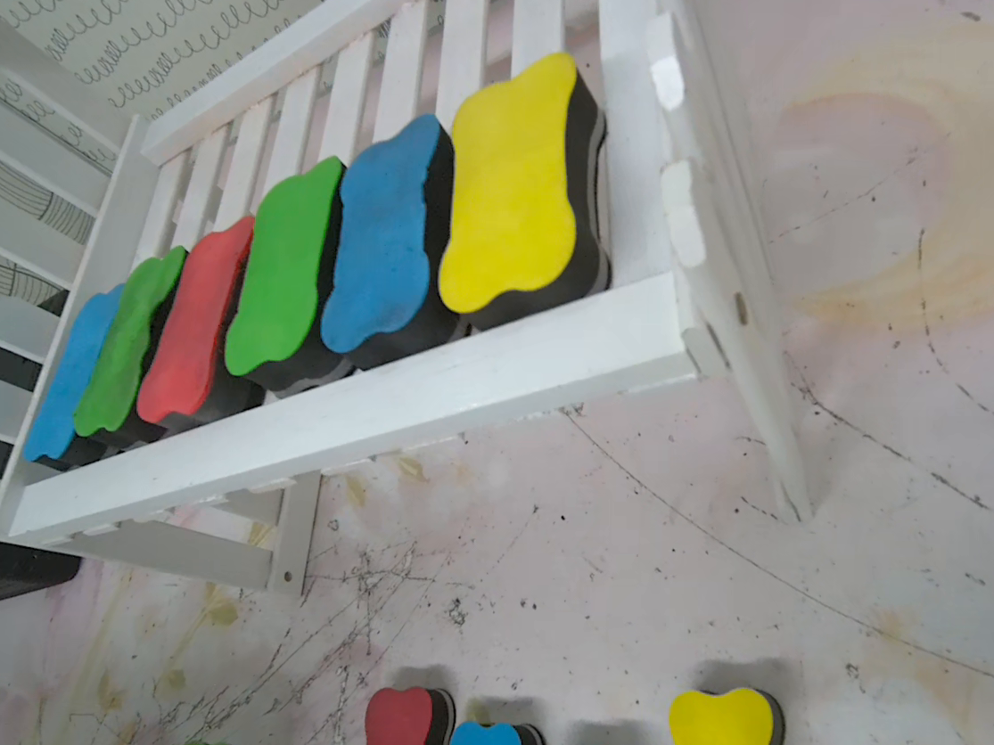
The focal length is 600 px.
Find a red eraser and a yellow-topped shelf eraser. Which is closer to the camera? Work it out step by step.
Red eraser: pixel (176, 386), depth ~ 19.1 cm
Yellow-topped shelf eraser: pixel (527, 259), depth ~ 13.9 cm
Compare the depths: 13.9 < 19.1
Closer: yellow-topped shelf eraser
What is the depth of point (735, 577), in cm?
24.4
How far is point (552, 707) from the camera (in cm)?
26.1
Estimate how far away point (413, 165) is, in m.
0.171
